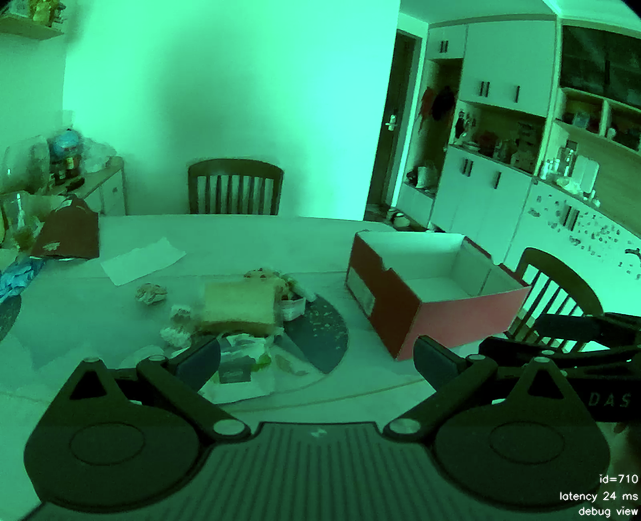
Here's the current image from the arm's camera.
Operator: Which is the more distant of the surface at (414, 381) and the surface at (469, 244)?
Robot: the surface at (469, 244)
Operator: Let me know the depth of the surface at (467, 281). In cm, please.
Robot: around 60.0 cm
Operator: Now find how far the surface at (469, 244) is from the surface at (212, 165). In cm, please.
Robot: around 112.5 cm
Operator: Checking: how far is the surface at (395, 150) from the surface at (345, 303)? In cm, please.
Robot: around 291.5 cm
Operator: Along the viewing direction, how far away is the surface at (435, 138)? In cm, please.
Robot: around 259.8 cm
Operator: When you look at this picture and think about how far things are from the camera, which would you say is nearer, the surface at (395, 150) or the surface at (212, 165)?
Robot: the surface at (212, 165)
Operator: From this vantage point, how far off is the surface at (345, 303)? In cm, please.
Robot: around 52.6 cm
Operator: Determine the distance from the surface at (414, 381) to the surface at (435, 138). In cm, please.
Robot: around 281.3 cm
